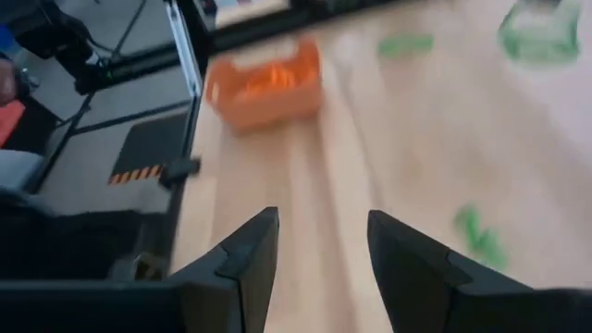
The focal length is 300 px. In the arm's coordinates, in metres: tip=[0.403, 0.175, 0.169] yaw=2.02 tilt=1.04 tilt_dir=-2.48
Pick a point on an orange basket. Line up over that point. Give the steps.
Orange basket: at (268, 93)
Where the gripper would land: (381, 314)
Offset right in the picture ≈ -0.087 m
Offset up in the picture ≈ 0.233 m
Picture right, in the arm's axes = (cos(yaw), sin(yaw)) = (cos(2.02), sin(2.02)) = (-0.434, 0.901)
Picture up, in the arm's axes = (-sin(yaw), cos(yaw)) = (-0.901, -0.434)
Move = offset right × picture right + offset up × picture up = -0.087 × (-0.434, 0.901) + 0.233 × (-0.901, -0.434) = (-0.172, -0.180) m
Target = tip + move = (0.403, 0.175) + (-0.172, -0.180) = (0.231, -0.005) m
Length of the move = √((-0.172)² + (-0.180)²) = 0.249 m
Lined up already (within 0.02 m)? 0.249 ≥ 0.02, so no
